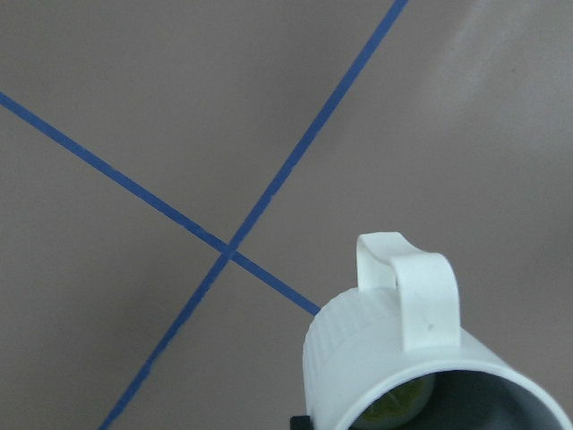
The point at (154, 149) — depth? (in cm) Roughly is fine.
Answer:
39 cm
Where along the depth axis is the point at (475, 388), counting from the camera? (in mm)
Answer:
178 mm
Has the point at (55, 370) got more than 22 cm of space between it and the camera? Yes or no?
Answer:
Yes
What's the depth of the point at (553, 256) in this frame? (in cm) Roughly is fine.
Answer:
39 cm
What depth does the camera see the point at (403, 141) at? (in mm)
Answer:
384 mm
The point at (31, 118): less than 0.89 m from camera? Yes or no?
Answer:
Yes
